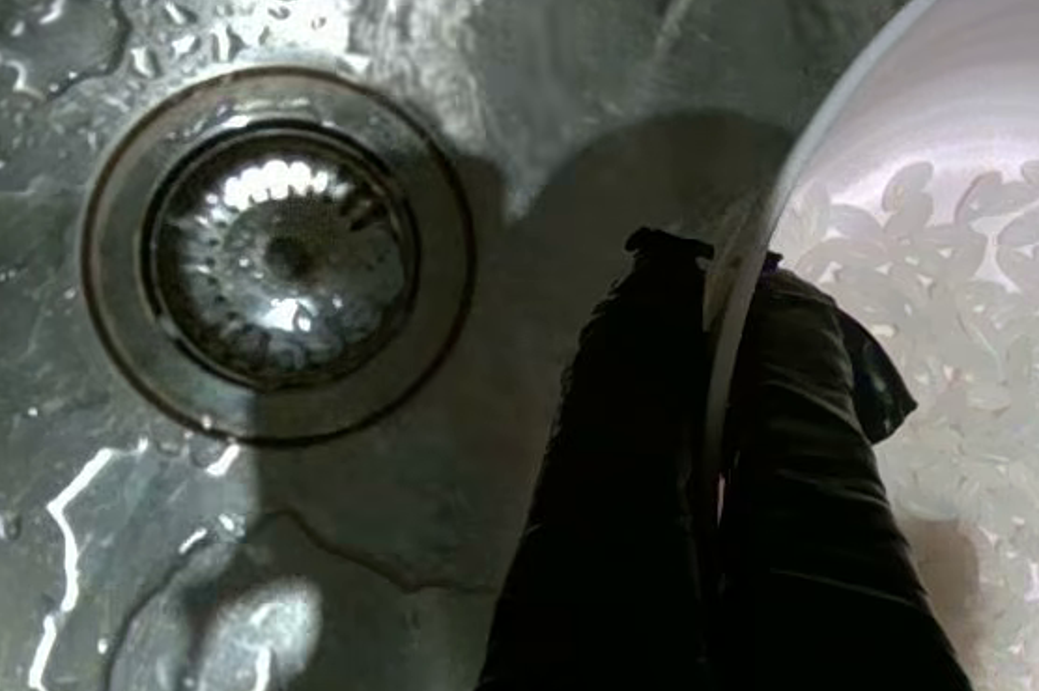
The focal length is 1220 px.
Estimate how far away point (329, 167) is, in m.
0.387
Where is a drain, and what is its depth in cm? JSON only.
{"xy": [281, 245], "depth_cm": 38.4}
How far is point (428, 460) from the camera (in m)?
0.383
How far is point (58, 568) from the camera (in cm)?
36.5
